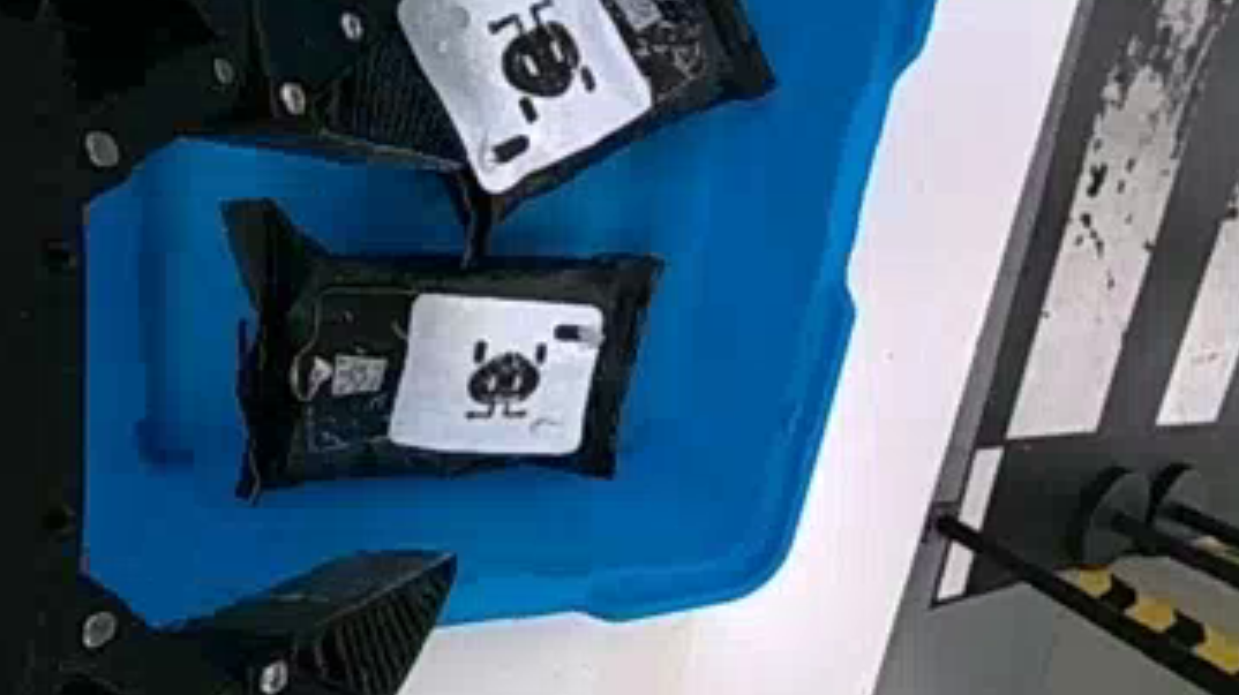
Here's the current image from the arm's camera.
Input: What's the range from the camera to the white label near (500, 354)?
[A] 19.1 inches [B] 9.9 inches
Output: [B] 9.9 inches
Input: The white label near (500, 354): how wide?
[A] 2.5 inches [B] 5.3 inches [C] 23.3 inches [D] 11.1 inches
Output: [A] 2.5 inches
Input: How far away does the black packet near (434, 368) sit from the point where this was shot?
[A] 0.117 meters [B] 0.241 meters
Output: [B] 0.241 meters
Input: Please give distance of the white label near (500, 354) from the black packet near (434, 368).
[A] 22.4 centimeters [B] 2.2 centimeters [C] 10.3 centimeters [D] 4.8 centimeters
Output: [B] 2.2 centimeters
